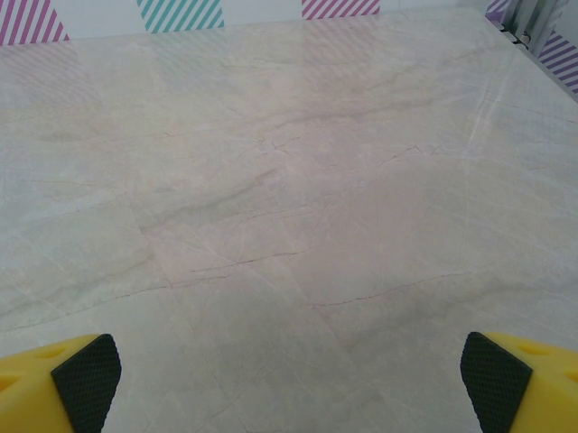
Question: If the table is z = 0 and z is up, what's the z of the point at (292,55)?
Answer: 0.0 cm.

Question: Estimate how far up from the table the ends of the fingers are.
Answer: 7.3 cm.

